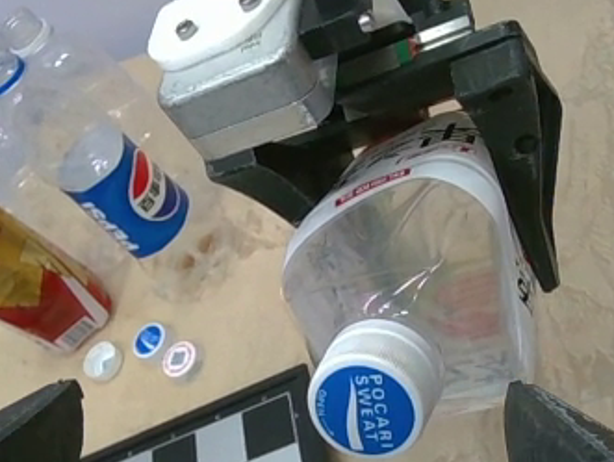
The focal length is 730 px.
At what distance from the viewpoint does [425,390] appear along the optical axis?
17.2 centimetres

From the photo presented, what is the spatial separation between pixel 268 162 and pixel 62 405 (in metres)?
0.135

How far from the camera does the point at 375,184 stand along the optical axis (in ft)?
0.730

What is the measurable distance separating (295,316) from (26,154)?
0.970 ft

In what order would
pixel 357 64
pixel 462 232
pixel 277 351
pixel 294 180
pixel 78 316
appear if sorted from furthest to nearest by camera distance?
pixel 78 316
pixel 277 351
pixel 294 180
pixel 357 64
pixel 462 232

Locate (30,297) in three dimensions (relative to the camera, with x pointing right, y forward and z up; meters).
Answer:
(-0.212, 0.558, -0.052)

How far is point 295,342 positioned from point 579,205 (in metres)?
0.210

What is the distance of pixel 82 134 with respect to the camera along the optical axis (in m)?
0.465

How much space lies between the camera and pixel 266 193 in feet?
0.885

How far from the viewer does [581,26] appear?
1.801 feet

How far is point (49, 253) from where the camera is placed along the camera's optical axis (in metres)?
0.562

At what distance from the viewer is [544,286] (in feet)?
0.960

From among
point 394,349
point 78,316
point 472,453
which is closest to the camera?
point 394,349

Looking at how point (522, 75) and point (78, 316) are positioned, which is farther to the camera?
point (78, 316)

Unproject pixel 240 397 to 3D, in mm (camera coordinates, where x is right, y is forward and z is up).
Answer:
(-44, 472, -110)

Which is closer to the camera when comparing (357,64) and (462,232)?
(462,232)

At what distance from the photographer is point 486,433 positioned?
1.322 feet

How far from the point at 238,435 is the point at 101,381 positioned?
0.540 ft

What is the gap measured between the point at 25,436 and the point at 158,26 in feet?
0.407

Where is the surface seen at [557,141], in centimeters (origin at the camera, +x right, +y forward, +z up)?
(10.0, 28.8, 3.5)

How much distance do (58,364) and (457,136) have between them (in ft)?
1.548

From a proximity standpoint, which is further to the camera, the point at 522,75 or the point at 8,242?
the point at 8,242

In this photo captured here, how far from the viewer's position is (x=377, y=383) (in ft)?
0.554
